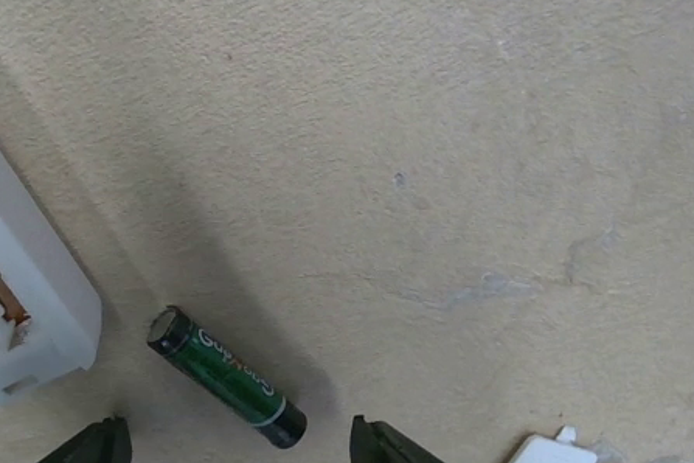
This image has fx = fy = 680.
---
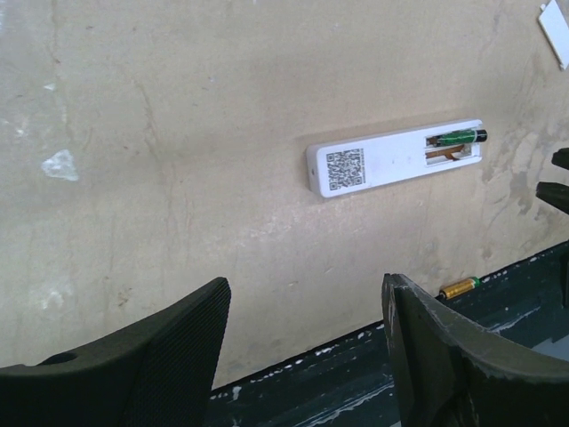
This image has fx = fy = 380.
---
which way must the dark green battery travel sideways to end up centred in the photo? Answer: Left.
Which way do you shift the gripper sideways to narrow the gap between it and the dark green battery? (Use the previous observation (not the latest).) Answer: Left.
